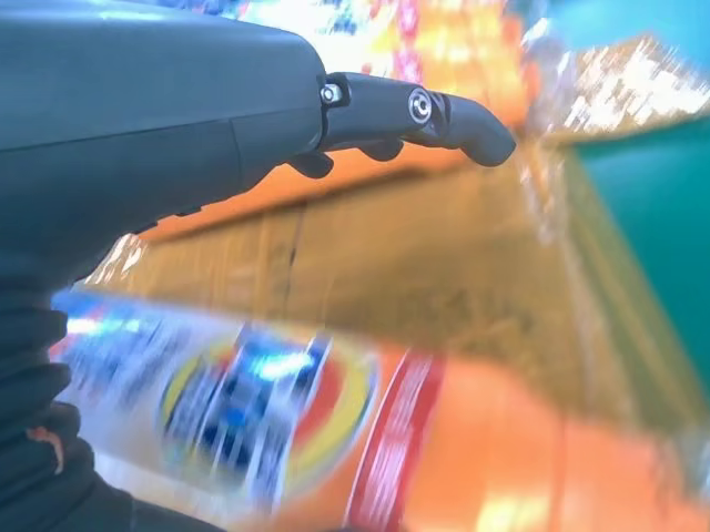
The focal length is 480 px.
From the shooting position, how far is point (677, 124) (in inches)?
11.64

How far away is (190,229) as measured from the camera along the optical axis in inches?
13.22

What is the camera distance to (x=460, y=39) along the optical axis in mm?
318

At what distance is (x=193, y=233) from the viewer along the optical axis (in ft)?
1.089

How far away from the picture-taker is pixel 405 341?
229 mm

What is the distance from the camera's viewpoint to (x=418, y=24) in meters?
0.330

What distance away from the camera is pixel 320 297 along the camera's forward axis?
26.3 cm
